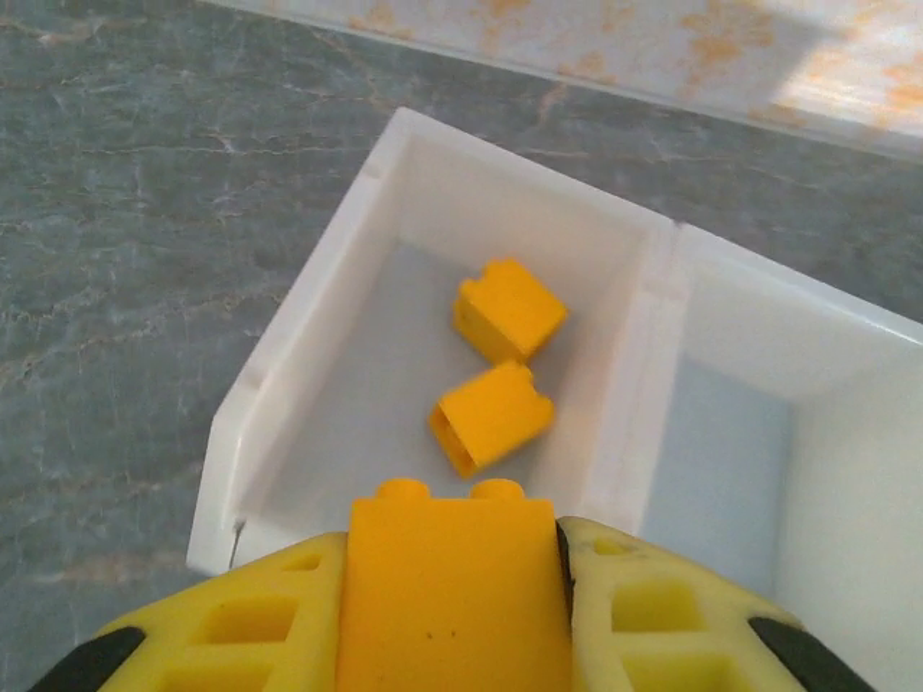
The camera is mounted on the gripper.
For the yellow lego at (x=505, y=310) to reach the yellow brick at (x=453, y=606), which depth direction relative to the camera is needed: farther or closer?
closer

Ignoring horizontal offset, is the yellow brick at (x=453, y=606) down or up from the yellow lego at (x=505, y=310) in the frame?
down

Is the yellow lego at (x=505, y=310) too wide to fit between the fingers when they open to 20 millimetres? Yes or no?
Yes.

